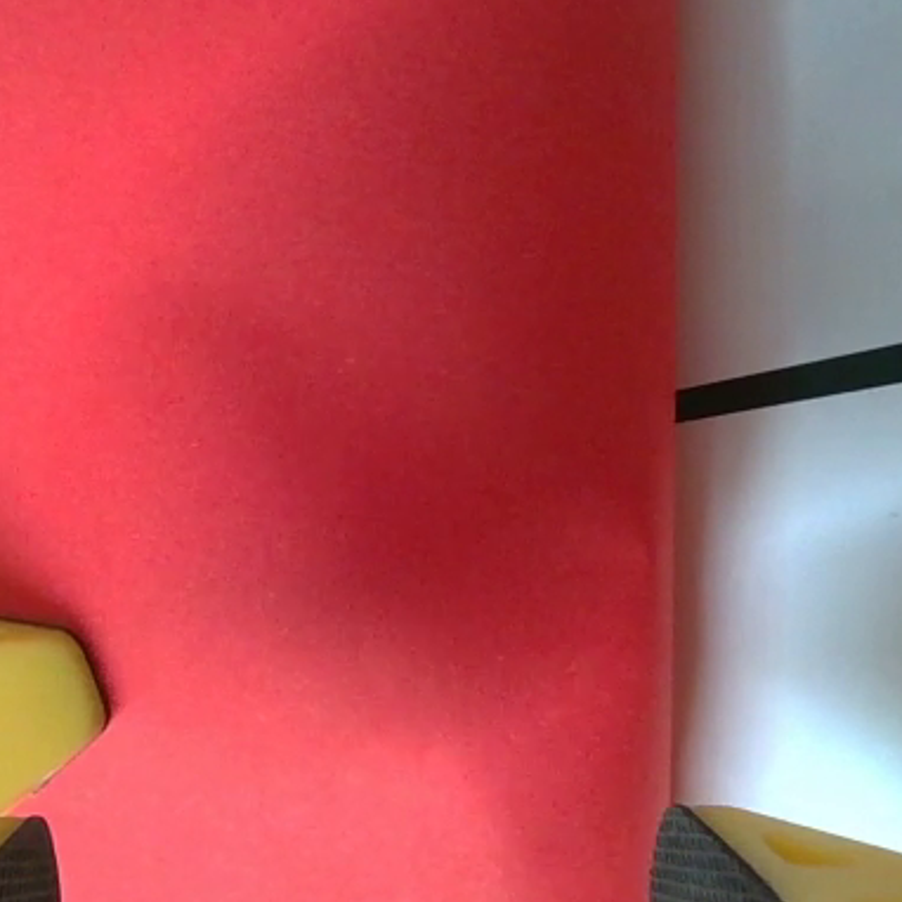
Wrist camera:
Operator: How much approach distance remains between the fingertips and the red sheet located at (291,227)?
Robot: The approach depth from the fingertips to the red sheet located at (291,227) is about 0.046 metres.
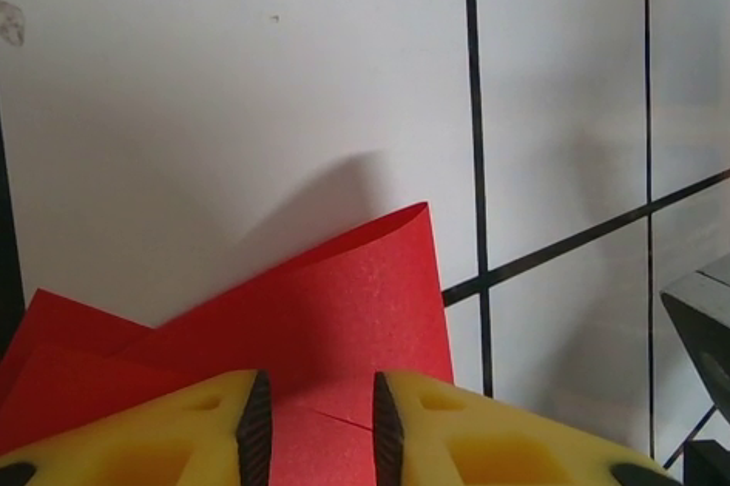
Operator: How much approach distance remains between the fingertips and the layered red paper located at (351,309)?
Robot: The approach depth from the fingertips to the layered red paper located at (351,309) is about 0.018 metres.
